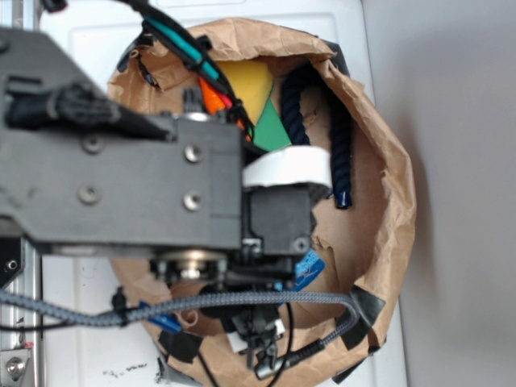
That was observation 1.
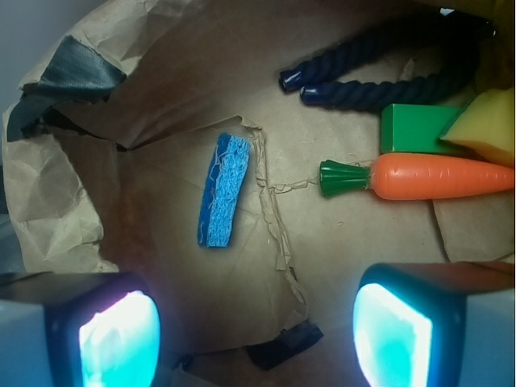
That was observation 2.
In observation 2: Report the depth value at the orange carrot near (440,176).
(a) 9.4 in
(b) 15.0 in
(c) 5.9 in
c
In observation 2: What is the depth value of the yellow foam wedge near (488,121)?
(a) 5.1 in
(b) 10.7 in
a
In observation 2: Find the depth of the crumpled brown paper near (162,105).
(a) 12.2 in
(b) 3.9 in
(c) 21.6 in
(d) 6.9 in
d
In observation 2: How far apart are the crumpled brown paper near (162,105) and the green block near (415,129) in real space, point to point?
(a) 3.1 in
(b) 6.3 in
b
